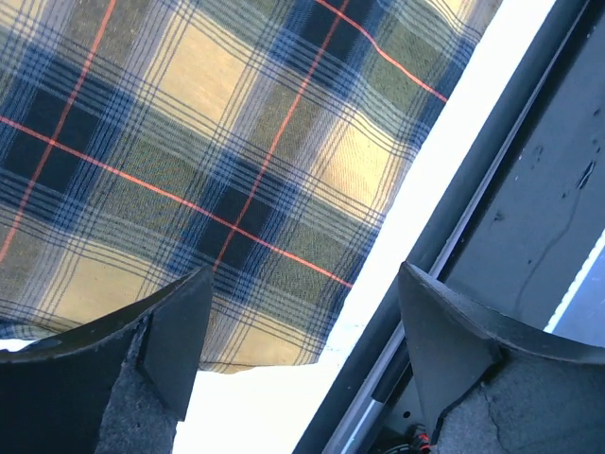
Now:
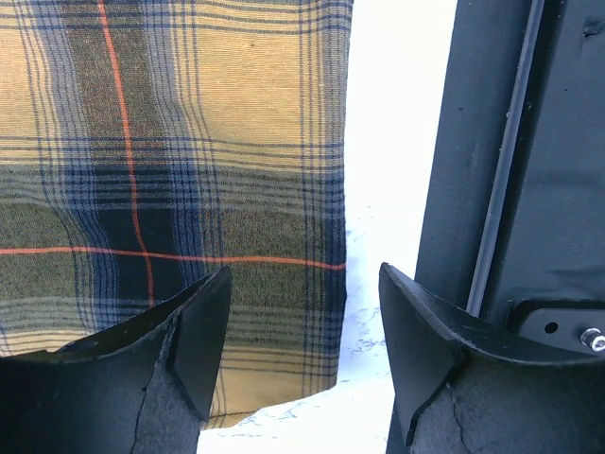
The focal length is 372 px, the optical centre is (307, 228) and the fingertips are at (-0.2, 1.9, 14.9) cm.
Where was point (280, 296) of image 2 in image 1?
[304, 291]
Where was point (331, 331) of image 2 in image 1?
[328, 325]
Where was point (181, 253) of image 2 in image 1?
[261, 238]
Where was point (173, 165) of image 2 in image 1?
[287, 182]
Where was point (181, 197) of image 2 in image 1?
[280, 203]
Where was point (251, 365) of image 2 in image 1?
[271, 331]
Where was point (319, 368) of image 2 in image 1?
[312, 347]
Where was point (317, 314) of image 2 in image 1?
[323, 311]
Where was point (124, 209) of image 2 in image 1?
[244, 193]
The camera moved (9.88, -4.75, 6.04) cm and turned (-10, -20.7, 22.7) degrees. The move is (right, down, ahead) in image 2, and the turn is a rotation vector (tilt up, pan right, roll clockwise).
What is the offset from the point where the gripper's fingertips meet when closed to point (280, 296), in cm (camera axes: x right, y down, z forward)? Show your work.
Same point in image 1: (304, 291)
Lens distortion: small
Corrected for the turn = (304, 291) rotated by (10, 20.7, -22.7) degrees = (454, 197)
Disparity in x = 454 − 280 = 174 px
Pixels from centre = 454 − 307 = 147 px
Depth = (focal length × move right − pixels from centre × move ahead) ÷ disparity = (372 × 9.88 − 147 × 6.04) ÷ 174 = (3675.36 − 887.88) ÷ 174 = 2787.48 ÷ 174 = 16.0 cm
Right of the camera = (x − centre x) × depth ÷ focal length = (280 − 307) × 16.0 ÷ 372 = -1.2 cm
Down from the camera = (y − centre y) × depth ÷ focal length = (296 − 228) × 16.0 ÷ 372 = 2.9 cm
From the fingertips = (right, down, depth) − fingertips = (-1.2, 2.9, 16.0) − (-0.2, 1.9, 14.9) = (-1.0, 1.0, 1.1) cm
Between the fingers? maybe
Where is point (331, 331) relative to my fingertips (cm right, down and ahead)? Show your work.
Same point in image 1: (328, 325)
Lens distortion: small
Corrected for the turn = (328, 325) rotated by (10, 20.7, -22.7) degrees = (493, 221)
Disparity in x = 493 − 331 = 162 px
Pixels from centre = 493 − 307 = 186 px
Depth = (focal length × move right − pixels from centre × move ahead) ÷ disparity = (372 × 9.88 − 186 × 6.04) ÷ 162 = (3675.36 − 1123.44) ÷ 162 = 2551.92 ÷ 162 = 15.8 cm
Right of the camera = (x − centre x) × depth ÷ focal length = (331 − 307) × 15.8 ÷ 372 = 1.0 cm
Down from the camera = (y − centre y) × depth ÷ focal length = (331 − 228) × 15.8 ÷ 372 = 4.4 cm
From the fingertips = (right, down, depth) − fingertips = (1.0, 4.4, 15.8) − (-0.2, 1.9, 14.9) = (1.2, 2.5, 0.9) cm
Between the fingers? no
